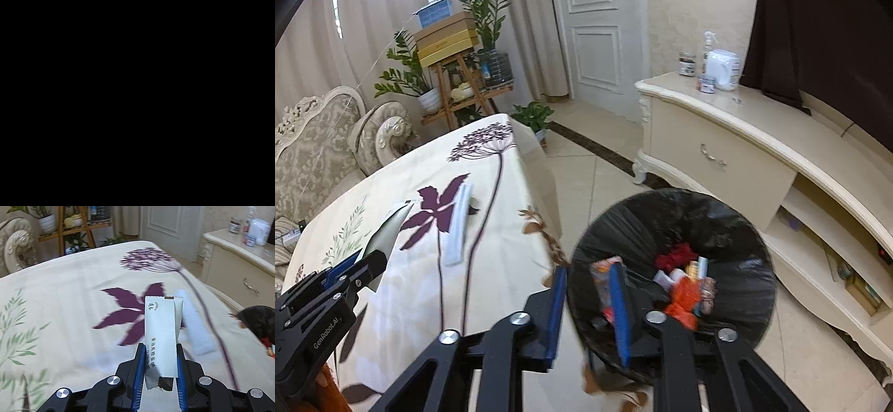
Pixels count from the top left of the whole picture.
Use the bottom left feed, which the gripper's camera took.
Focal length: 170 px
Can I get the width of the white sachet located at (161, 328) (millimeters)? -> About 24 mm.
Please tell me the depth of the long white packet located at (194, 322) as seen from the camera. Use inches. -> I'd estimate 8.4 in.
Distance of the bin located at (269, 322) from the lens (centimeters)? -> It's about 38.9 cm away.
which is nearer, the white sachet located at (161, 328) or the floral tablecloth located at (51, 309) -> Closer: the white sachet
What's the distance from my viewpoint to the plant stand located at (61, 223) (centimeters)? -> Looks like 90.9 cm.
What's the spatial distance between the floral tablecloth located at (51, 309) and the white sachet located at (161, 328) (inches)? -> approx 7.6 in
